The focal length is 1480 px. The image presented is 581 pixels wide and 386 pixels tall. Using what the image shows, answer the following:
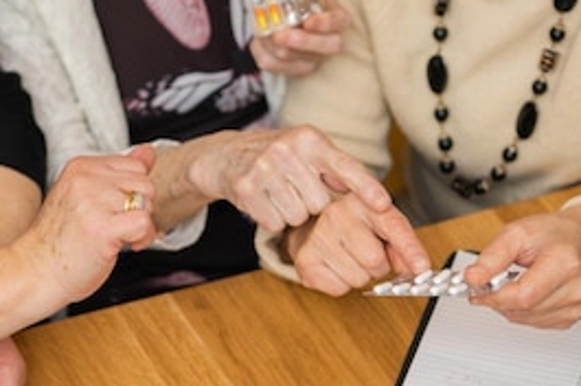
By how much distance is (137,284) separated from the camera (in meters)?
1.78

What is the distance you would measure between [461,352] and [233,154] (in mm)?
309

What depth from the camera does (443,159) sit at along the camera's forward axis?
1.67 m

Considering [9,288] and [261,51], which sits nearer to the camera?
[9,288]

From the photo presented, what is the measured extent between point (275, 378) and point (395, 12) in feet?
1.54

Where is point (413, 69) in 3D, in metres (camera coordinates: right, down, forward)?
(0.13, -0.13, 1.61)

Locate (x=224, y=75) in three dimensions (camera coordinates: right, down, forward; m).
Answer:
(-0.08, -0.14, 1.78)

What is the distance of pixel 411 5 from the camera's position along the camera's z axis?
158cm

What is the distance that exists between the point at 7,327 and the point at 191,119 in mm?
582

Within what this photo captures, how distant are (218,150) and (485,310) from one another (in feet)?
1.03

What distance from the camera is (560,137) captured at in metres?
1.58

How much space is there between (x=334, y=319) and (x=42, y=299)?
28 centimetres

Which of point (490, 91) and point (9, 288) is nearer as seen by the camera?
point (9, 288)

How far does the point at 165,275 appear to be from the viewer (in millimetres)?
1794

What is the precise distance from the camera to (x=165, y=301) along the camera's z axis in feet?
4.53

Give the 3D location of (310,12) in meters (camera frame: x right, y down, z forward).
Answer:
(0.02, -0.19, 1.54)

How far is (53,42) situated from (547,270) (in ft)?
2.25

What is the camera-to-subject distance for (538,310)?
50.9 inches

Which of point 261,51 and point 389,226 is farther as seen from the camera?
point 261,51

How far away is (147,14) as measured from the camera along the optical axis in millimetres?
1731

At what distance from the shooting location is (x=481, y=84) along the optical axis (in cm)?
160
